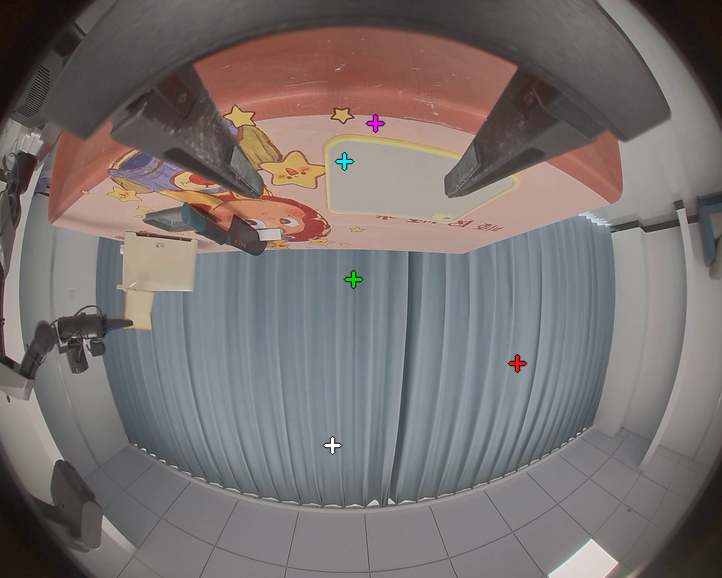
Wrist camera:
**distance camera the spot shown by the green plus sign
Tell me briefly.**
Looks like 121.3 centimeters.

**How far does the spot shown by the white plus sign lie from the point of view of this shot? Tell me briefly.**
119.0 centimeters, roughly.

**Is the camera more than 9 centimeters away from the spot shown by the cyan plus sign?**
yes

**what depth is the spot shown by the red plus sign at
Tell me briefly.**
It's about 126.3 centimeters away.

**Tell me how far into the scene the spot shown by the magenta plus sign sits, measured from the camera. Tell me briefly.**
The depth is 14.5 centimeters.

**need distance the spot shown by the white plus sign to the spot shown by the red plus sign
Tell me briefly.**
Roughly 155.3 centimeters.

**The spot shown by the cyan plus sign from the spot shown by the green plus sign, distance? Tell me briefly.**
About 101.4 centimeters, straight-line.

